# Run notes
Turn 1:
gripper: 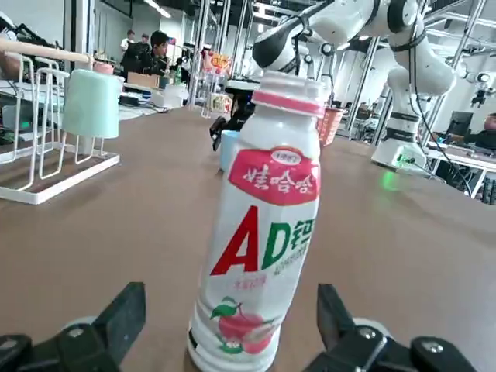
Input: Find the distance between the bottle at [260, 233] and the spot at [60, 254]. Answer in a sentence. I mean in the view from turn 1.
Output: From the bottle at [260, 233] to the spot at [60, 254] it is 231 mm.
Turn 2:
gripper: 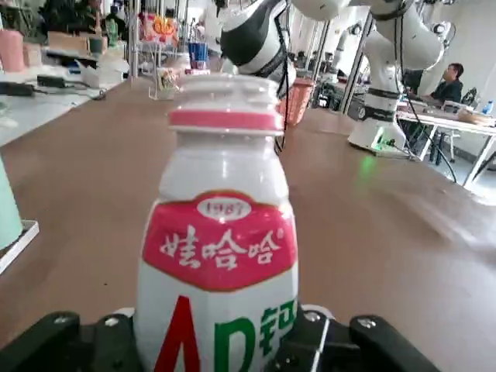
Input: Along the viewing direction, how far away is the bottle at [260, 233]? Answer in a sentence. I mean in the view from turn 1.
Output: The bottle at [260, 233] has a depth from the camera of 163 mm.
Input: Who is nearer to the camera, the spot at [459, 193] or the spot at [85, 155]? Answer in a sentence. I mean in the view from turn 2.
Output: Of the spot at [459, 193] and the spot at [85, 155], the one in front from the camera's view is the spot at [85, 155].
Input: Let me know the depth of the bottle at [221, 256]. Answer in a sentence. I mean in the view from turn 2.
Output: The bottle at [221, 256] appears at a camera distance of 85 mm.
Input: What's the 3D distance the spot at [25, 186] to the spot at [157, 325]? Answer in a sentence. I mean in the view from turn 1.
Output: As the crow flies, the spot at [25, 186] to the spot at [157, 325] is 280 mm.
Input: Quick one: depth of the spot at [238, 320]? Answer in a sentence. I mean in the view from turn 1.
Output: Relative to the camera, the spot at [238, 320] sits at a depth of 183 mm.
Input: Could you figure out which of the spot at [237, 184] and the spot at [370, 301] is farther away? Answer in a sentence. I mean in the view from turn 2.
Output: Checking the spot at [237, 184] against the spot at [370, 301], the farther from the camera turns out to be the spot at [370, 301].
